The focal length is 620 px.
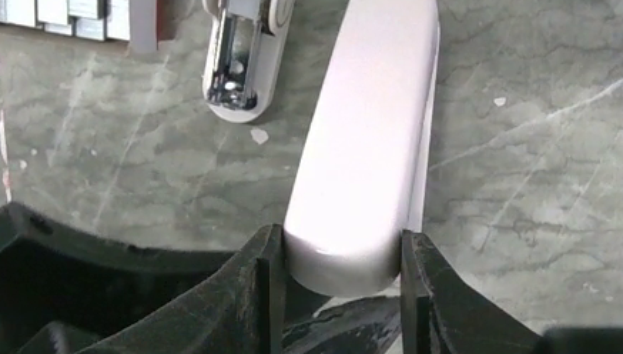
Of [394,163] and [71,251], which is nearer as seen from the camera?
[394,163]

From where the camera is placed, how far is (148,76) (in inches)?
10.34

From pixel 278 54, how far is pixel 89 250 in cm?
10.1

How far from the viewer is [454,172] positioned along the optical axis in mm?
246

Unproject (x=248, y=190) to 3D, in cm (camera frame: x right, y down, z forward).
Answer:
(-2.6, 0.6, 26.9)

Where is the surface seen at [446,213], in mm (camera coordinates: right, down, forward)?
(56, 15, 252)

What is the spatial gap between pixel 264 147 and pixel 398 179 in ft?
0.388

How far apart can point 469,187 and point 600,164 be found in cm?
5.2

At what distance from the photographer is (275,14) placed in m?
0.219

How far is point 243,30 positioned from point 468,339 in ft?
0.575

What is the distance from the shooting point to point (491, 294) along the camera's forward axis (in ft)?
0.852

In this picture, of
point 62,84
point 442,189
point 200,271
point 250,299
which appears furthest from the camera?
point 62,84

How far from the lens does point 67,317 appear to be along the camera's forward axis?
0.187 m

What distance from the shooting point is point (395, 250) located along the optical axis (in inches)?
5.74

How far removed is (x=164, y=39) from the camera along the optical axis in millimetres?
256

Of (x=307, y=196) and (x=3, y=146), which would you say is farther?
(x=3, y=146)

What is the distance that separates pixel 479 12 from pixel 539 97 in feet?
0.131

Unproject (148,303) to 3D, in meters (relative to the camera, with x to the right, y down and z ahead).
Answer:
(-0.049, 0.038, 0.195)

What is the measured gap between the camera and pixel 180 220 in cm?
28.2

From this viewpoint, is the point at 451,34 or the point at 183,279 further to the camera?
the point at 451,34

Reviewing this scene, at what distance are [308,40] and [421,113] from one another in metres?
0.089

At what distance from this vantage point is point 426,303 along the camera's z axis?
10.1cm

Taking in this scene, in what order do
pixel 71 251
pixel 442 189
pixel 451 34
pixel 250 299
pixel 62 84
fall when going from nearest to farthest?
pixel 250 299
pixel 71 251
pixel 451 34
pixel 442 189
pixel 62 84
